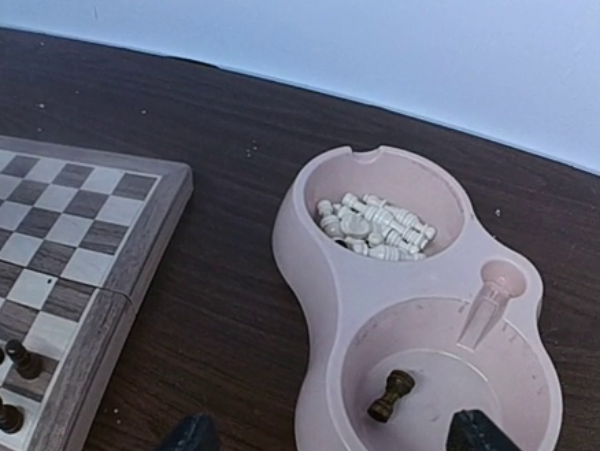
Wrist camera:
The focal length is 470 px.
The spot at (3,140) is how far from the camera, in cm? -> 39.7 cm.
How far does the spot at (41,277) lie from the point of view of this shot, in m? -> 0.290 m.
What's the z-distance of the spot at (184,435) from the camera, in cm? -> 8.5 cm.
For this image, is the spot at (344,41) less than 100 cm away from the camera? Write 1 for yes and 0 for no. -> 1
